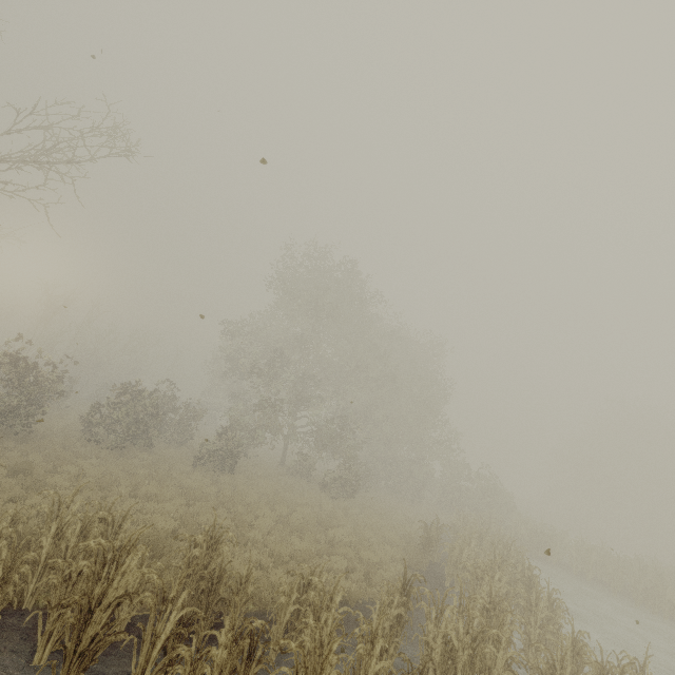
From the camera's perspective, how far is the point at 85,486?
1043cm

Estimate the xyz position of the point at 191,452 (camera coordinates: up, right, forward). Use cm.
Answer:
(-734, -928, 2144)

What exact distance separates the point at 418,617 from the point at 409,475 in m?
18.4

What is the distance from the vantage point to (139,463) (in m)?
16.0

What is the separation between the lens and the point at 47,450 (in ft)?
44.5

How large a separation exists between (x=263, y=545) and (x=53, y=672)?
6784 millimetres

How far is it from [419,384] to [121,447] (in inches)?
810

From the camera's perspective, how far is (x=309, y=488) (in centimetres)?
2164

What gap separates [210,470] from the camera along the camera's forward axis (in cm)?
1777

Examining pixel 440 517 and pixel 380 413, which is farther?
pixel 380 413

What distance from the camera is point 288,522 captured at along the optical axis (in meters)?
13.3

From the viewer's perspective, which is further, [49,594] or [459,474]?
[459,474]

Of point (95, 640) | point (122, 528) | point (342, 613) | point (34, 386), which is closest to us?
point (95, 640)

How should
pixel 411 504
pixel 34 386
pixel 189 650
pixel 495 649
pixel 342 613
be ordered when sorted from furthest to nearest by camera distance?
pixel 411 504
pixel 34 386
pixel 342 613
pixel 495 649
pixel 189 650

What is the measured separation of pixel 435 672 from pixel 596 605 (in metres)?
14.8

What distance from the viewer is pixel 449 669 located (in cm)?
604

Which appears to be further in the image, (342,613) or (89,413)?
(89,413)

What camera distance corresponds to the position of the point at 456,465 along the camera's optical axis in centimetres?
2936

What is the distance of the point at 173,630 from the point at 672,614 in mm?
22949

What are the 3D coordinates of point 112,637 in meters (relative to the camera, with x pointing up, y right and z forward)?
(-4.46, -3.35, 5.02)

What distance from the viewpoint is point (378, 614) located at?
6961mm
